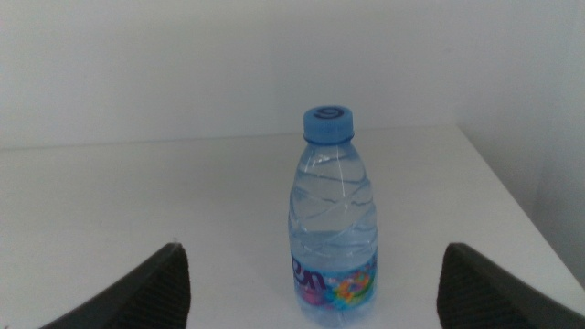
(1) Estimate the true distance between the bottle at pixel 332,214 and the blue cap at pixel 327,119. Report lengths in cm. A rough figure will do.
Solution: 6
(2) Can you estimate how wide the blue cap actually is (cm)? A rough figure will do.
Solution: 3
